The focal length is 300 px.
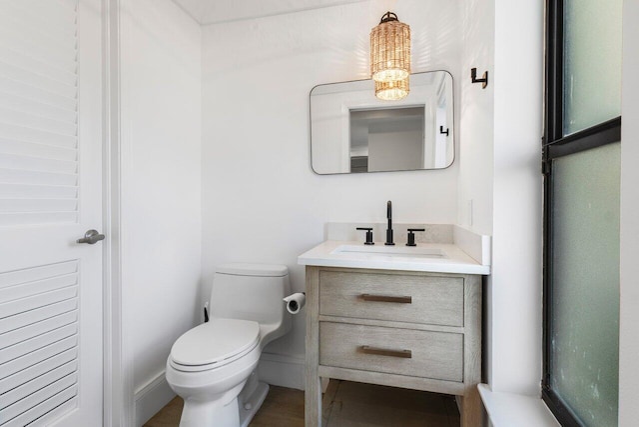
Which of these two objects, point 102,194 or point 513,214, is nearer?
point 513,214

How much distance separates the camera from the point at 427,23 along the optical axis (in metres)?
1.71

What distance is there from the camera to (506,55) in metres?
1.04

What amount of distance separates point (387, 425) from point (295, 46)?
7.10ft

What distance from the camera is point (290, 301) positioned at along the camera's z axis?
4.92ft

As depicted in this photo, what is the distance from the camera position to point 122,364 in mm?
1458

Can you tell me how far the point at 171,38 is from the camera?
179 centimetres

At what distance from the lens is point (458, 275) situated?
113 cm

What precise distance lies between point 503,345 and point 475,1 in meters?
1.39

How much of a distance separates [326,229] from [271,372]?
96 centimetres

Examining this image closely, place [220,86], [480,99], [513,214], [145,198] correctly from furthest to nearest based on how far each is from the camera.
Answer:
[220,86], [145,198], [480,99], [513,214]

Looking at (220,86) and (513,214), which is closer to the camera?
(513,214)

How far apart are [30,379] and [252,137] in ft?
5.03

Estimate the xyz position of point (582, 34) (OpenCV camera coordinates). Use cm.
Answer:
(73, -49, 84)

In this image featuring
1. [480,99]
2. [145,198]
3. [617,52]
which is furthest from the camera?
[145,198]

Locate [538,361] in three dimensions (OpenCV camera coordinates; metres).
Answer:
(0.75, 0.51, 1.04)

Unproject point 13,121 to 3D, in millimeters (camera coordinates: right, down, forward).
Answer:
(-1108, -333, 1102)

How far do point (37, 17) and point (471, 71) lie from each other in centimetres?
174

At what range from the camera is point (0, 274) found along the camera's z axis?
1.08m

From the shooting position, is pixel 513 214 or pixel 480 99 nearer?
pixel 513 214

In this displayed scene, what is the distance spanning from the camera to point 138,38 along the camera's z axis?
5.09ft

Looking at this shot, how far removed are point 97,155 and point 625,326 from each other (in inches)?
73.0

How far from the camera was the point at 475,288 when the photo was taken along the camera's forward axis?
3.67 ft
